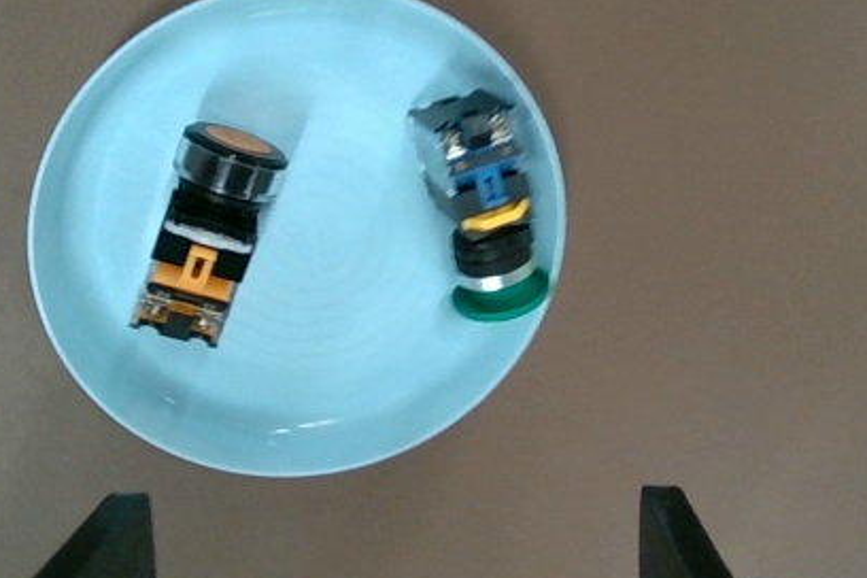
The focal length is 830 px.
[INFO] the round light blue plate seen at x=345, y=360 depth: 32 cm
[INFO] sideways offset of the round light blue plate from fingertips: 3 cm left
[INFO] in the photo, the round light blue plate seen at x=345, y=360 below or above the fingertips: above
